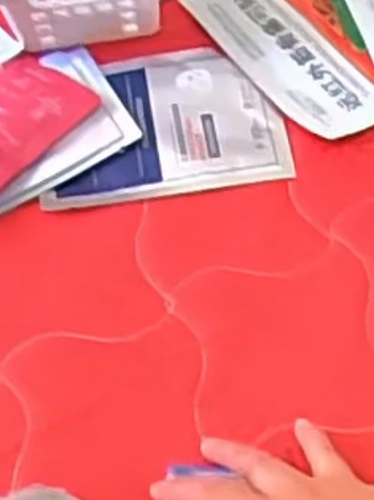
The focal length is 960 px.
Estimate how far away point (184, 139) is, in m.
0.666
